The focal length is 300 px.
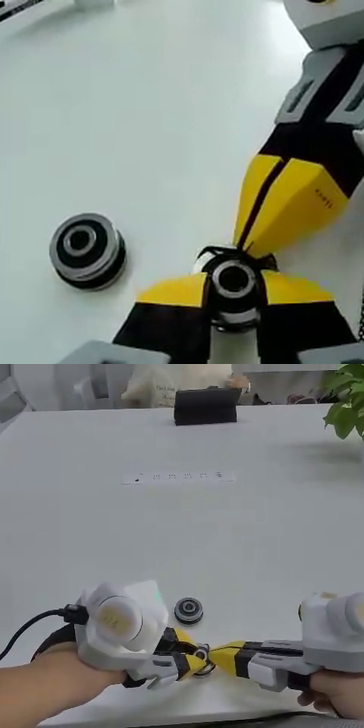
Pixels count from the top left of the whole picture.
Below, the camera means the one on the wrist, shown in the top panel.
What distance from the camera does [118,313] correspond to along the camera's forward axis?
0.479ft

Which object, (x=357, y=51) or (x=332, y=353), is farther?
(x=357, y=51)

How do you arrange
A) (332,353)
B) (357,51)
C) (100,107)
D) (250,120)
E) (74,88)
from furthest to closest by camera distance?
(74,88) → (100,107) → (250,120) → (357,51) → (332,353)

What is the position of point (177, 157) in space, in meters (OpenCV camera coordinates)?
(-0.004, -0.018, 0.220)

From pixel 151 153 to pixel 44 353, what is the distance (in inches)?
6.32

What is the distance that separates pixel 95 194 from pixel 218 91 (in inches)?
6.01

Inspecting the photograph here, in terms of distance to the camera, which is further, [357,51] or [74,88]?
[74,88]

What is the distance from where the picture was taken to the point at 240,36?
0.376 metres

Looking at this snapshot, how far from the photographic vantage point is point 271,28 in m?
0.388

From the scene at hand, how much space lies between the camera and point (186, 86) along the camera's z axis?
29.1cm

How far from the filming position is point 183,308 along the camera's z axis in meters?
0.093

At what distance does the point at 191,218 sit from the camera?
0.182 metres

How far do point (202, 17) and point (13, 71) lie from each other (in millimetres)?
343

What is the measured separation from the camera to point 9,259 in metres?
0.178

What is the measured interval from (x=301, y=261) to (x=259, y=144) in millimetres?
99

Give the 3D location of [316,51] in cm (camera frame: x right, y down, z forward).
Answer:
(8.4, -8.3, 16.4)

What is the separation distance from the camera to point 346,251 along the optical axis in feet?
0.476

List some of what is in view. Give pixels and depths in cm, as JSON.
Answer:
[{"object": "small wheel", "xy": [233, 281], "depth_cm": 13.0}]
